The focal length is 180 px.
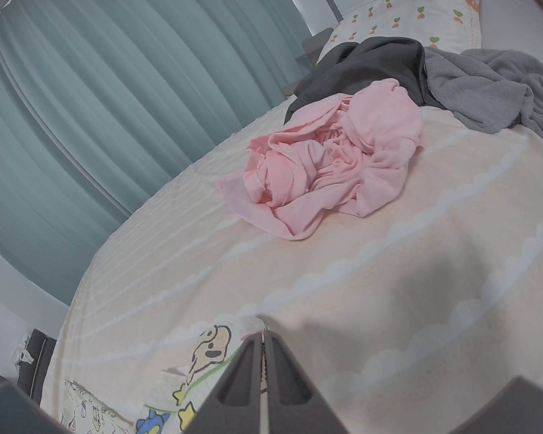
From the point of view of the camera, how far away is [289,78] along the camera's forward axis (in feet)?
3.586

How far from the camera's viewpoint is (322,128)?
0.220 meters

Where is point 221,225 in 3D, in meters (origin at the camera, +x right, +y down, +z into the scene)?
(-0.075, 0.012, 0.273)

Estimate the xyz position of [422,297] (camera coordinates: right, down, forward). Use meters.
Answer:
(0.096, 0.047, 0.090)

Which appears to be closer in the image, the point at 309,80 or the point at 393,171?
the point at 393,171

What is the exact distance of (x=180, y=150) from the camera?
3.398 feet

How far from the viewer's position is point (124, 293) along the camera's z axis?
0.296m

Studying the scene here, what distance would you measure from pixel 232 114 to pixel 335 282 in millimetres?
1161

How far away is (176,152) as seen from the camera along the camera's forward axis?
103.3 cm

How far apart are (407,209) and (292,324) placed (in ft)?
0.441

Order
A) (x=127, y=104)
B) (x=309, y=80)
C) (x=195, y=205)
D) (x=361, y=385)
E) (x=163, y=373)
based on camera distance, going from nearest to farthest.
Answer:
(x=361, y=385), (x=163, y=373), (x=309, y=80), (x=195, y=205), (x=127, y=104)

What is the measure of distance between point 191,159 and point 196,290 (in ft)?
3.541

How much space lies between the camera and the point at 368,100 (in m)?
0.173

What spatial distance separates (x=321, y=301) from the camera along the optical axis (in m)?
0.123

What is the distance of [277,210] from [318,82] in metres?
0.211

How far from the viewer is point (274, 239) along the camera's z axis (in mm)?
195

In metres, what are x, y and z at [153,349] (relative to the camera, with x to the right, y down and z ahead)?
(-0.137, 0.152, 0.155)

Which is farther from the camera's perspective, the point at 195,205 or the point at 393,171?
the point at 195,205

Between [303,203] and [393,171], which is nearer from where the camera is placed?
[393,171]

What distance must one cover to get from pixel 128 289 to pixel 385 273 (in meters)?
0.438

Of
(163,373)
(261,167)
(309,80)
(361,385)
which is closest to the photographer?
(361,385)

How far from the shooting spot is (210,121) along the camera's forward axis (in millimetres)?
1015

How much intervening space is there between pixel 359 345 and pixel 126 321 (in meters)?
0.343
